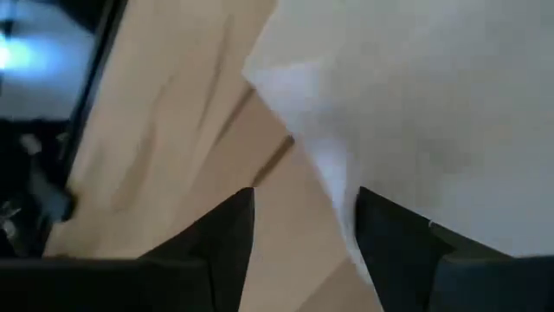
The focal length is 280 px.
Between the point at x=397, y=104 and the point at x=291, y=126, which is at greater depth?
the point at x=291, y=126
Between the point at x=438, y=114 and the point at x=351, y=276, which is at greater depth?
the point at x=351, y=276
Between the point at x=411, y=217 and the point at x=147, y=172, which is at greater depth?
the point at x=147, y=172
